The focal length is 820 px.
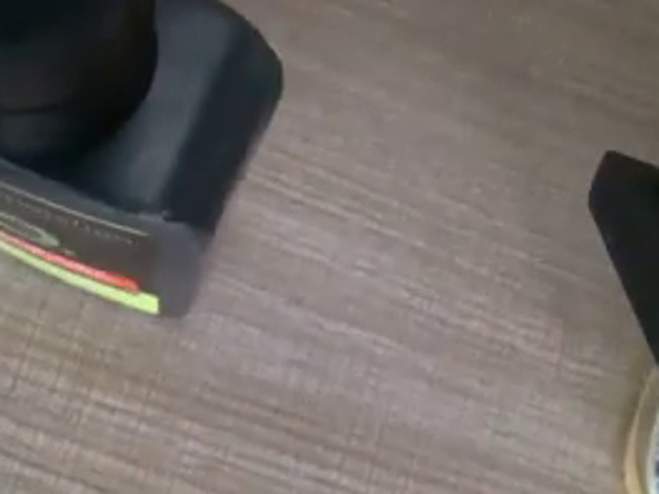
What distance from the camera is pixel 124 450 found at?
0.634ft

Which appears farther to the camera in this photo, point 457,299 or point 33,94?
point 457,299

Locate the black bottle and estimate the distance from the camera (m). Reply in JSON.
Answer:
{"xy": [31, 43], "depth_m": 0.076}

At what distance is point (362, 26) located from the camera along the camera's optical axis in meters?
0.235

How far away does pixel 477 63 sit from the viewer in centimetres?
24.1

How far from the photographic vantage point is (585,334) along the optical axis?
22.8 centimetres

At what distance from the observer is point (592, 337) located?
0.228m

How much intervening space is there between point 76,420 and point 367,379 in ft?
0.240

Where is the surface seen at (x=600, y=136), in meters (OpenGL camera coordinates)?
(0.075, 0.031, -0.243)

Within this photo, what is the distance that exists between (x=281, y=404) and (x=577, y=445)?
0.250 feet

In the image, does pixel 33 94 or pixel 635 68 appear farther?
pixel 635 68

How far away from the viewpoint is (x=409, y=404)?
0.212 m

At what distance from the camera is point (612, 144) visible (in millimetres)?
244

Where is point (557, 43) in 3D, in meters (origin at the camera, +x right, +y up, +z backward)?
(0.065, 0.059, -0.248)

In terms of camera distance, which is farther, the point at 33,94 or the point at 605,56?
the point at 605,56

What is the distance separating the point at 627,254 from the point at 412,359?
10.1cm

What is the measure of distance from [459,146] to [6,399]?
138 millimetres

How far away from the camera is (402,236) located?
223 mm
